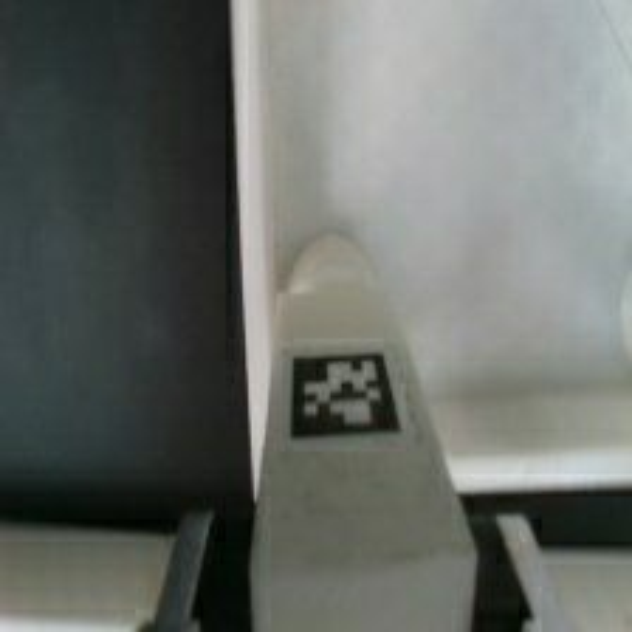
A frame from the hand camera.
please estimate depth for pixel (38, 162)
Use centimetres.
approx. 15 centimetres
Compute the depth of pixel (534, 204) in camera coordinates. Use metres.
approx. 0.15 metres
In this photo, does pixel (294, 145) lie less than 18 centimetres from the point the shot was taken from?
yes
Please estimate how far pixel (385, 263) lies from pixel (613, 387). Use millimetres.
approx. 87 millimetres
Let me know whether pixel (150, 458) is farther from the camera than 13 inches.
no
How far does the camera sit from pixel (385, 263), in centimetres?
approx. 15 centimetres
